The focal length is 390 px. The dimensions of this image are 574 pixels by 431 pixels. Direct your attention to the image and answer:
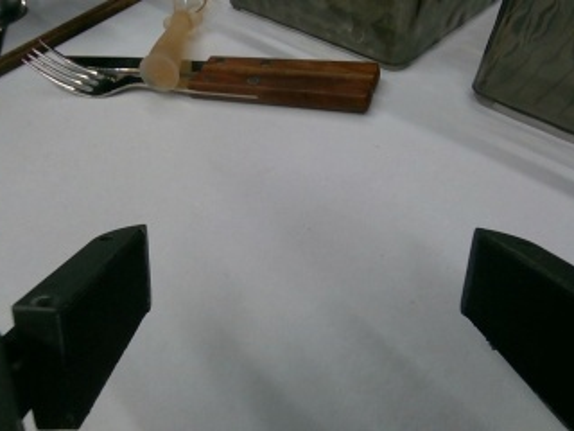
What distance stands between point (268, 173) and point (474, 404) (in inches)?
4.53

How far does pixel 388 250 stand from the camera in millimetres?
148

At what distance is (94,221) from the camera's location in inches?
6.57

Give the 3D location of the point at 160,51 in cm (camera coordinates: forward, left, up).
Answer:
(20.9, 6.9, 9.0)

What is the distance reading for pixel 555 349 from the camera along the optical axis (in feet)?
0.238

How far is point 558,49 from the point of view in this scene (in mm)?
159

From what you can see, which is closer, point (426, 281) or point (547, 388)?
point (547, 388)

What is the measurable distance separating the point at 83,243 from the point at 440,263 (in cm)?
14.2

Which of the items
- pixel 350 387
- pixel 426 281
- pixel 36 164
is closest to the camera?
pixel 350 387

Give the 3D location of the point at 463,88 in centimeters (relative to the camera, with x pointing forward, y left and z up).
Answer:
(20.3, -9.0, 6.5)

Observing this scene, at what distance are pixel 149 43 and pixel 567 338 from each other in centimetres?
27.7

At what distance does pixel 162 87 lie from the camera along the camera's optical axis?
21.3 centimetres

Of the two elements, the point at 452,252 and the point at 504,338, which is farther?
the point at 452,252

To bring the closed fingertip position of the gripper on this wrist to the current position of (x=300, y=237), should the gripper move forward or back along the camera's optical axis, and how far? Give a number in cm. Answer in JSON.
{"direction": "forward", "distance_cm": 4.1}

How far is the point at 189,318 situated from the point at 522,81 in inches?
6.80

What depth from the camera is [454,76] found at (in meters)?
0.211

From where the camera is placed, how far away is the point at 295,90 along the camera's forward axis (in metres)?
0.199

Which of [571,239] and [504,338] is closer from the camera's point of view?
[504,338]

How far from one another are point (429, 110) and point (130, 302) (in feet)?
0.555

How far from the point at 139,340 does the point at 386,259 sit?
93 millimetres

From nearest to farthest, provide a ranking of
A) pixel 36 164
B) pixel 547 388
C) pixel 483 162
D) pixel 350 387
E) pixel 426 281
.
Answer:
1. pixel 547 388
2. pixel 350 387
3. pixel 426 281
4. pixel 483 162
5. pixel 36 164

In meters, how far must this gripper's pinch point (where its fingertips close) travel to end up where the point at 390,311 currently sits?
0.045

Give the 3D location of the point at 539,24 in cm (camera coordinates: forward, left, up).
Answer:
(15.9, -10.0, 7.6)

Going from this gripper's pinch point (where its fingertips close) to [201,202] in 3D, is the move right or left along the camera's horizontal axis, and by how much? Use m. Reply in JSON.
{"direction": "left", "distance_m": 0.040}

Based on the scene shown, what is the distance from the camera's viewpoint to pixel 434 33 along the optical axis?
0.221 m

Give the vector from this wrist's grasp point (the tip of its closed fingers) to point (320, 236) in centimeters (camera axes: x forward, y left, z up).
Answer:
(4.1, -1.0, -0.2)

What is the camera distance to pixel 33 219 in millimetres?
171
